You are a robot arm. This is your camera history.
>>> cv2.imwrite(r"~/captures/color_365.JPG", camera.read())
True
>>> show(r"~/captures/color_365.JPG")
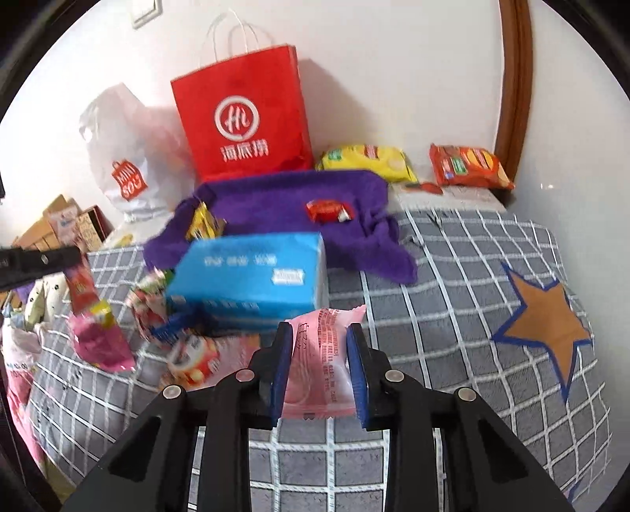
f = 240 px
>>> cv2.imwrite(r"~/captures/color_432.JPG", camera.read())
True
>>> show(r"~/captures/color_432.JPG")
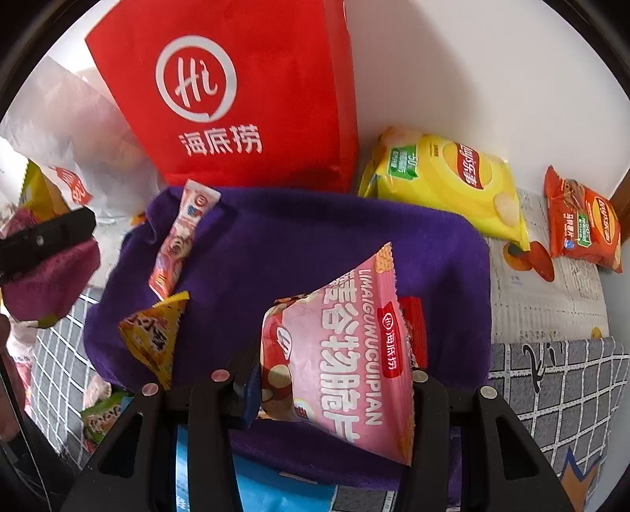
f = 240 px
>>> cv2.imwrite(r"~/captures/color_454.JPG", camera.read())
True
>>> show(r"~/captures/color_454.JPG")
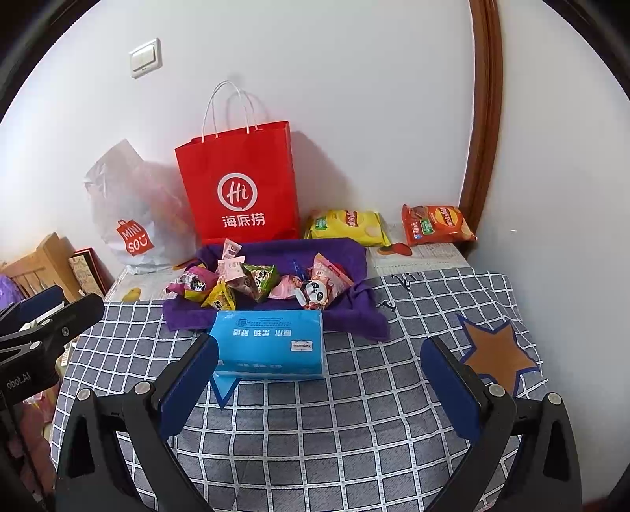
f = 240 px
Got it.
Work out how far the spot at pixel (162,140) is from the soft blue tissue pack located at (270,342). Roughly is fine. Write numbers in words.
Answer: fifty-three centimetres
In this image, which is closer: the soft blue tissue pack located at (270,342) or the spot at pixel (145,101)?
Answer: the soft blue tissue pack located at (270,342)
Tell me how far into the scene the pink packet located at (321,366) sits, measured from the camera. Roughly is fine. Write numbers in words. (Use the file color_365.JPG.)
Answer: ten centimetres
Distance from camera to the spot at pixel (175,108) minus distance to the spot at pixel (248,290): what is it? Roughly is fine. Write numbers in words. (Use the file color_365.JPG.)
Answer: nineteen centimetres
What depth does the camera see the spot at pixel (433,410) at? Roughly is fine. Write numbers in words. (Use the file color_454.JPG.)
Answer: twenty-five centimetres
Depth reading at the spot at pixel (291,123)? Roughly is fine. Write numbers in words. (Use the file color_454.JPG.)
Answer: forty-six centimetres
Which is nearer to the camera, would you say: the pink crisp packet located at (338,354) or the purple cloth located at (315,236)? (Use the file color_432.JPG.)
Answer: the pink crisp packet
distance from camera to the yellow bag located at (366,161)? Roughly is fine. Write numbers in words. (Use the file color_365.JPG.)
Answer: forty-two centimetres
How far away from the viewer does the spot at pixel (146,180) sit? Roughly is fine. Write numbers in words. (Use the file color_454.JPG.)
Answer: thirty-nine centimetres
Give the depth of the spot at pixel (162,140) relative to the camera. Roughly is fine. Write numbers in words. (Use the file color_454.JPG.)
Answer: forty-four centimetres
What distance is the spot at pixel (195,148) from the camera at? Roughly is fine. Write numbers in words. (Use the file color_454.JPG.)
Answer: thirty-eight centimetres
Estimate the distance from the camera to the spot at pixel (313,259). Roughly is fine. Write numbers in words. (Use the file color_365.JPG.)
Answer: twenty-two centimetres
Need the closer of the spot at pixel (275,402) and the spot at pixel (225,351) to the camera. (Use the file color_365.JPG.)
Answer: the spot at pixel (275,402)
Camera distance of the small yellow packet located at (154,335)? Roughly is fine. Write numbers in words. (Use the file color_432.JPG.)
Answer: fifteen centimetres
